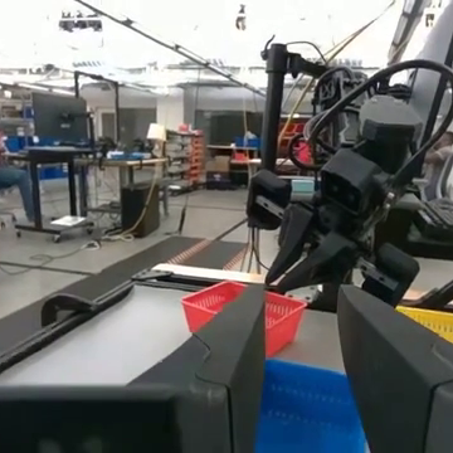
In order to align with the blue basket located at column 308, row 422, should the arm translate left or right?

Right

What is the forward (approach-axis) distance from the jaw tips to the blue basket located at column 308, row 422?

~0.215 metres

